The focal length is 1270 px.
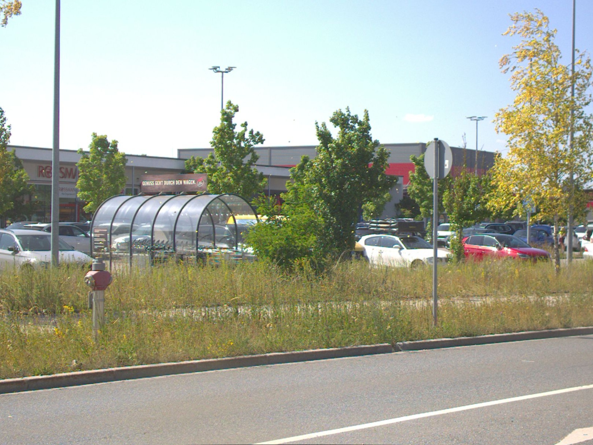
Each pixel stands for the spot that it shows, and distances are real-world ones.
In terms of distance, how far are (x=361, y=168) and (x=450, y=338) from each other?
18.0m

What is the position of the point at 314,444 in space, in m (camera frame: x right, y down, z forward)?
(0.12, 1.48, 8.53)

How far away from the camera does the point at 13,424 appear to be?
9410mm

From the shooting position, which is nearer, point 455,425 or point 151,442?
point 151,442

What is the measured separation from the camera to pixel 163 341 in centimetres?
1370

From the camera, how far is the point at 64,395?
11.1 m

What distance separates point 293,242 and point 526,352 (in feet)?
32.4

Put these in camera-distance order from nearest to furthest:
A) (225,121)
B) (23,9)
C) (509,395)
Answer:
(509,395), (23,9), (225,121)

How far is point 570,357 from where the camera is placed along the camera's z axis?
48.4 ft

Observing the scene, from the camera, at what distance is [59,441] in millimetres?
8692

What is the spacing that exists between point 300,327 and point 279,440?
6.54 meters

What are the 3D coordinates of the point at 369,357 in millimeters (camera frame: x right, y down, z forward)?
(836, 1541, 14624)

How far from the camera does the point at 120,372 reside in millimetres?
12358

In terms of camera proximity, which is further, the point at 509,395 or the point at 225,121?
the point at 225,121

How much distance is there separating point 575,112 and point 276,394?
21.7m

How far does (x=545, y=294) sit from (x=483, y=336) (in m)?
6.58

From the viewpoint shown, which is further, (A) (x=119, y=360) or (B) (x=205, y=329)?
(B) (x=205, y=329)

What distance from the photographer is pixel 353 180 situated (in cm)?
3490

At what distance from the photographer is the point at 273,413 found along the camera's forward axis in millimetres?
10123

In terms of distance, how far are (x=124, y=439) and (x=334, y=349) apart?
20.3 ft

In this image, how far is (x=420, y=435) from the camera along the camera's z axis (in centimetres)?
895

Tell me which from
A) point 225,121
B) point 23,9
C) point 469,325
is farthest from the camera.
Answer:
point 225,121

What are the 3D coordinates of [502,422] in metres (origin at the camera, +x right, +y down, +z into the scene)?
(1.55, 1.50, 9.62)
